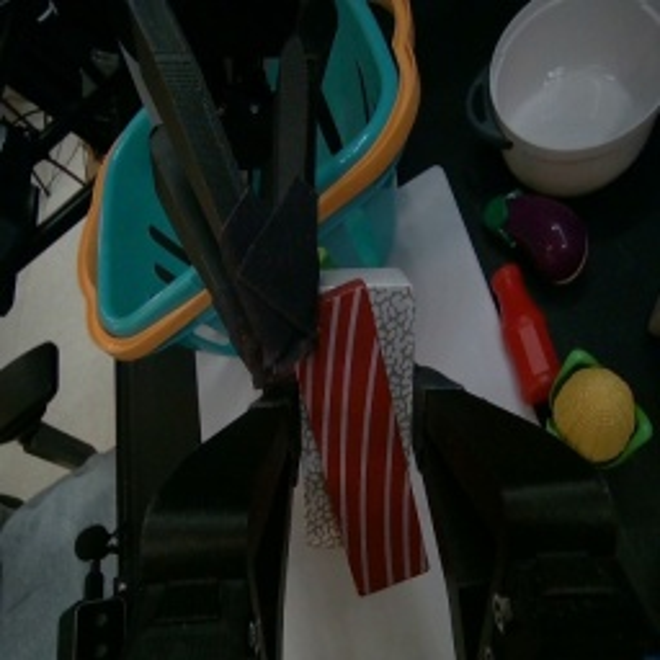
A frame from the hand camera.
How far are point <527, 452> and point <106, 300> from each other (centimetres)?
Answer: Around 29.6 centimetres.
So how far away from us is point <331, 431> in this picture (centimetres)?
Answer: I'd estimate 12.0 centimetres.
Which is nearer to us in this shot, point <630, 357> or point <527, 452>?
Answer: Point <527, 452>, I think.
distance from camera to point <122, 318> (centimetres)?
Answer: Point <122, 318> sits about 28.2 centimetres away.
